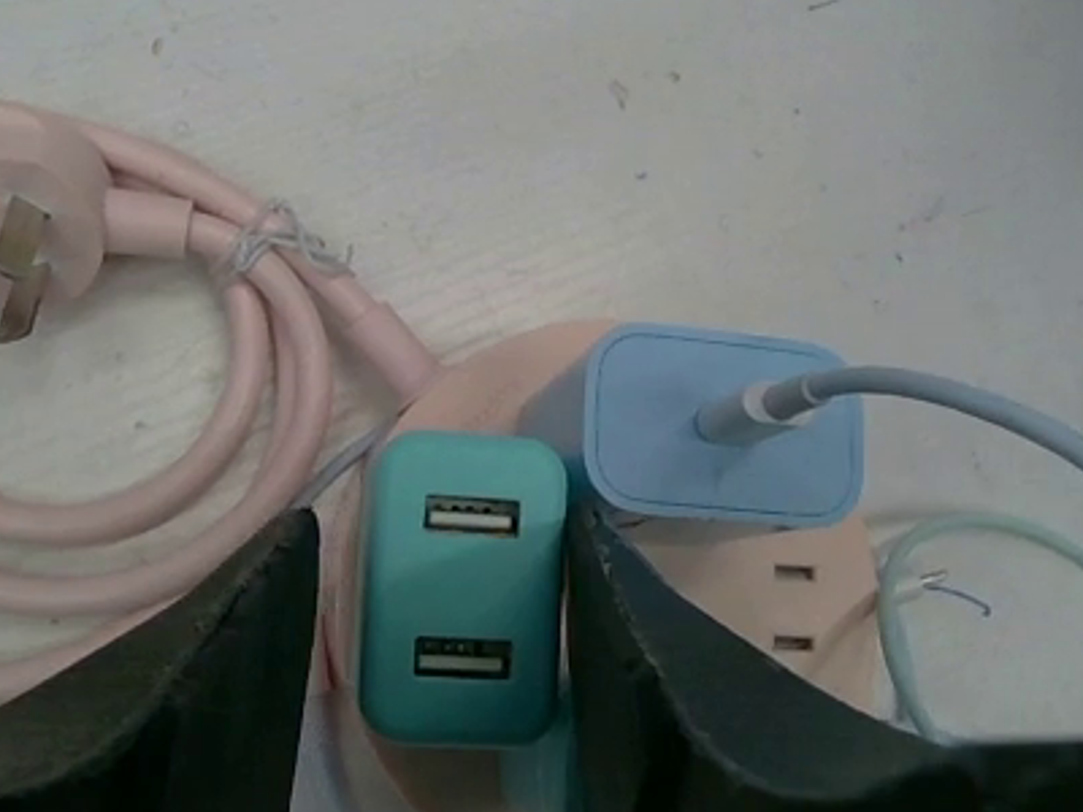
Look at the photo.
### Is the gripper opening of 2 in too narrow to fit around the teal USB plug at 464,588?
no

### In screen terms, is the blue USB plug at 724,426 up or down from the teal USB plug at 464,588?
up

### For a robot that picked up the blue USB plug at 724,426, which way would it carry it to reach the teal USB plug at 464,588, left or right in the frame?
left

